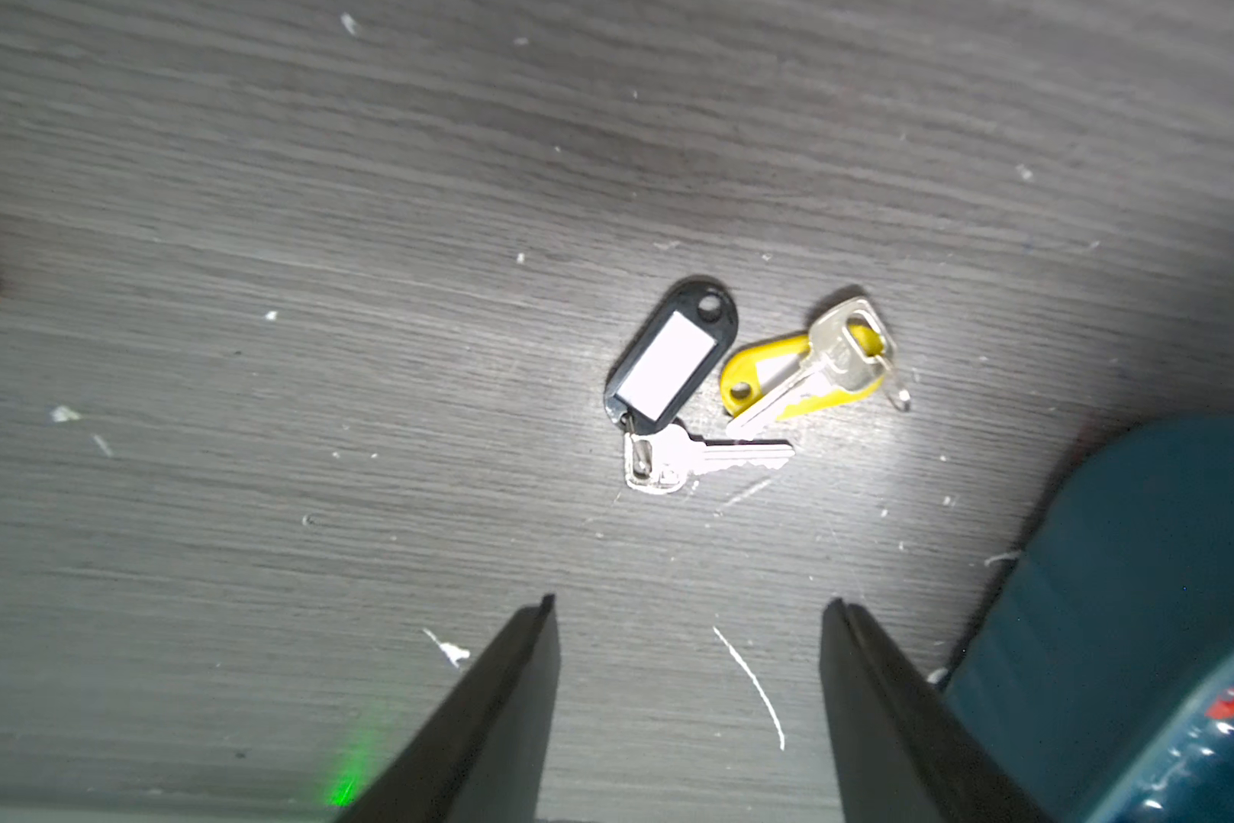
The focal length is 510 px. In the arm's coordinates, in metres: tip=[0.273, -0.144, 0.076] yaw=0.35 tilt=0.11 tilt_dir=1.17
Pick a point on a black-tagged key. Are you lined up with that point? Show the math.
Black-tagged key: pixel (673, 366)
Where the gripper would land: (660, 441)
Gap right in the picture ~ 0.004 m
Gap up in the picture ~ 0.024 m
Picture right, in the arm's axes = (cos(yaw), sin(yaw)) = (cos(0.35), sin(0.35)) = (0.939, 0.343)
Picture up, in the arm's axes = (-sin(yaw), cos(yaw)) = (-0.343, 0.939)
Move = gap right * picture right + gap up * picture up = 0.004 * (0.939, 0.343) + 0.024 * (-0.343, 0.939) = (-0.004, 0.024) m
Target = tip + move = (0.273, -0.144) + (-0.004, 0.024) = (0.269, -0.120) m
Distance to move = sqrt((-0.004)**2 + 0.024**2) = 0.024 m
Lined up (within 0.02 m)? 0.024 >= 0.02, so no
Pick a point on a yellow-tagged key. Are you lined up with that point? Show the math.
Yellow-tagged key: pixel (800, 375)
Where the gripper would land: (660, 441)
Gap right in the picture ~ 0.040 m
Gap up in the picture ~ 0.020 m
Picture right, in the arm's axes = (cos(yaw), sin(yaw)) = (cos(0.35), sin(0.35)) = (0.939, 0.343)
Picture up, in the arm's axes = (-sin(yaw), cos(yaw)) = (-0.343, 0.939)
Move = gap right * picture right + gap up * picture up = 0.040 * (0.939, 0.343) + 0.020 * (-0.343, 0.939) = (0.031, 0.033) m
Target = tip + move = (0.273, -0.144) + (0.031, 0.033) = (0.304, -0.111) m
Distance to move = sqrt(0.031**2 + 0.033**2) = 0.045 m
Lined up (within 0.02 m)? 0.045 >= 0.02, so no
